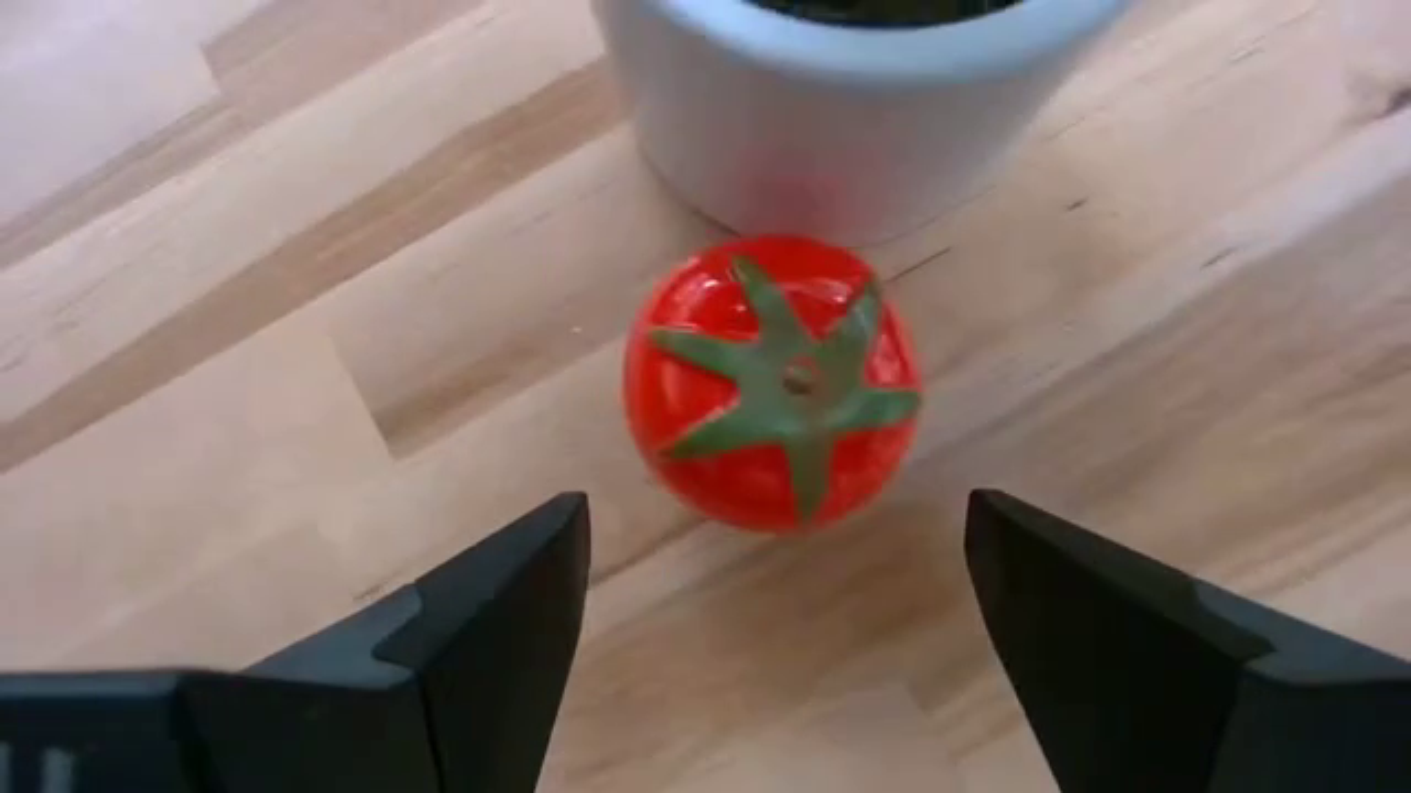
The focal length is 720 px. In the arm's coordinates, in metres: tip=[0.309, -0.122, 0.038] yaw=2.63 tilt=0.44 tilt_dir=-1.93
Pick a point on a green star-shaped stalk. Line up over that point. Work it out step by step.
Green star-shaped stalk: at (810, 399)
Spot straight below the gripper: (787, 512)
Gap right in the picture ≈ 0.004 m
Gap up in the picture ≈ 0.018 m
Picture right, in the arm's axes = (cos(yaw), sin(yaw)) = (cos(2.63), sin(2.63)) = (-0.872, 0.490)
Picture up, in the arm's axes = (-sin(yaw), cos(yaw)) = (-0.490, -0.872)
Move = gap right · picture right + gap up · picture up = 0.004 · (-0.872, 0.490) + 0.018 · (-0.490, -0.872) = (-0.012, -0.014) m
Target = tip + move = (0.309, -0.122) + (-0.012, -0.014) = (0.297, -0.136) m
Distance to move = √((-0.012)² + (-0.014)²) = 0.018 m
Lined up already (within 0.02 m)? 0.018 < 0.02, so yes
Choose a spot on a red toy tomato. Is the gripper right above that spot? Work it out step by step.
Red toy tomato: at (772, 371)
Spot straight below the gripper: (787, 512)
Gap right in the picture ≈ -0.002 m
Gap up in the picture ≈ 0.023 m
Picture right, in the arm's axes = (cos(yaw), sin(yaw)) = (cos(2.63), sin(2.63)) = (-0.872, 0.490)
Picture up, in the arm's axes = (-sin(yaw), cos(yaw)) = (-0.490, -0.872)
Move = gap right · picture right + gap up · picture up = -0.002 · (-0.872, 0.490) + 0.023 · (-0.490, -0.872) = (-0.010, -0.021) m
Target = tip + move = (0.309, -0.122) + (-0.010, -0.021) = (0.299, -0.143) m
Distance to move = √((-0.010)² + (-0.021)²) = 0.023 m
Lined up (within 0.02 m)? 0.023 ≥ 0.02, so no
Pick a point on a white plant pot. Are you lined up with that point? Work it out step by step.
White plant pot: at (825, 131)
Spot straight below the gripper: (787, 512)
Gap right in the picture ≈ 0.006 m
Gap up in the picture ≈ 0.057 m
Picture right, in the arm's axes = (cos(yaw), sin(yaw)) = (cos(2.63), sin(2.63)) = (-0.872, 0.490)
Picture up, in the arm's axes = (-sin(yaw), cos(yaw)) = (-0.490, -0.872)
Move = gap right · picture right + gap up · picture up = 0.006 · (-0.872, 0.490) + 0.057 · (-0.490, -0.872) = (-0.033, -0.047) m
Target = tip + move = (0.309, -0.122) + (-0.033, -0.047) = (0.276, -0.169) m
Distance to move = √((-0.033)² + (-0.047)²) = 0.057 m
Lined up (within 0.02 m)? 0.057 ≥ 0.02, so no
